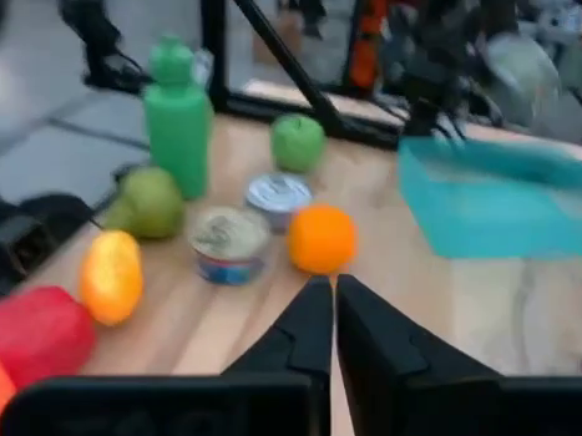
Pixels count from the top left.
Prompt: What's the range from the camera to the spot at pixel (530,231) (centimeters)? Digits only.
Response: 46.2

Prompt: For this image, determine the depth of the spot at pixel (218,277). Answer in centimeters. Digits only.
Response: 41.0

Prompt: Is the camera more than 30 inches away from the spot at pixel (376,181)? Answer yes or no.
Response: No.

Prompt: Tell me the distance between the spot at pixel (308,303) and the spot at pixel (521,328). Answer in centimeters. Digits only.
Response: 40.8

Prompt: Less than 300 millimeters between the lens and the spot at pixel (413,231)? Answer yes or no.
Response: No.

